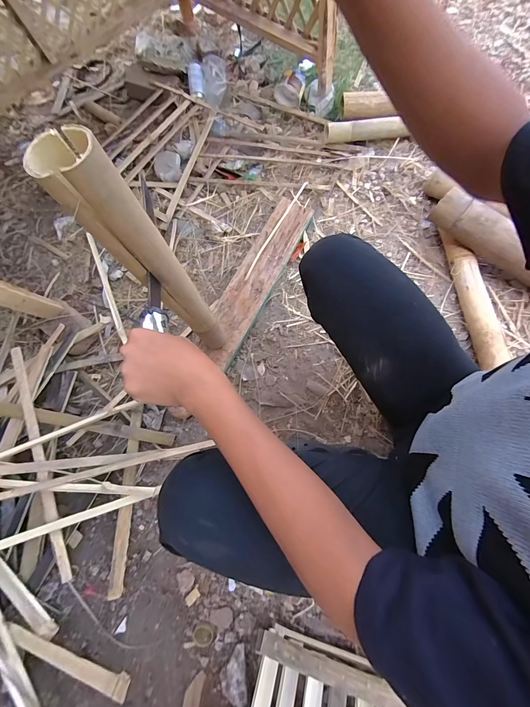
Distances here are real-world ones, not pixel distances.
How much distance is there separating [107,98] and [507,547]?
5.453 ft

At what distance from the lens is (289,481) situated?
0.276 m

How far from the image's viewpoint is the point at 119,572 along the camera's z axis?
652 millimetres

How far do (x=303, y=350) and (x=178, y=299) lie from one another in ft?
1.287

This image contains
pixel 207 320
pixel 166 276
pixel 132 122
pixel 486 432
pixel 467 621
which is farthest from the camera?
pixel 132 122

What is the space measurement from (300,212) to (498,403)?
757 millimetres

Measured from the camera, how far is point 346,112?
2.911ft

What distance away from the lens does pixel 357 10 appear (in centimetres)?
20.4

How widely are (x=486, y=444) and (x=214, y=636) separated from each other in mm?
672

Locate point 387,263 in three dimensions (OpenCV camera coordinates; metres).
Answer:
(0.199, -0.148, 0.429)

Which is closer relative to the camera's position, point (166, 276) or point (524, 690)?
point (524, 690)

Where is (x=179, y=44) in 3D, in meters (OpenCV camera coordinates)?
(-0.353, -1.298, 1.104)

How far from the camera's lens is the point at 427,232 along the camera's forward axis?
0.817m

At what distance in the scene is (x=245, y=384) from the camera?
764 mm

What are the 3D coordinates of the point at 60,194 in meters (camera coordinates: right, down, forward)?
(-0.190, -0.152, 0.266)

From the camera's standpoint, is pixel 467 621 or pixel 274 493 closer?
pixel 467 621

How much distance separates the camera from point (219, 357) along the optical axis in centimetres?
74.1

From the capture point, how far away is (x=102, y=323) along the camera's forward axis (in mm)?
791

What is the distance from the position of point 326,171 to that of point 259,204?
0.259 meters

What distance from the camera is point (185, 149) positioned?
38.81 inches

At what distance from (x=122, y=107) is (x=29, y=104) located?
0.382 metres

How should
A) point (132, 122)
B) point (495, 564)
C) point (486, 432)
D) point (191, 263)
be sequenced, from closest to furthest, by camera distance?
1. point (495, 564)
2. point (486, 432)
3. point (191, 263)
4. point (132, 122)

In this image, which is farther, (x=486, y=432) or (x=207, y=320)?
(x=207, y=320)
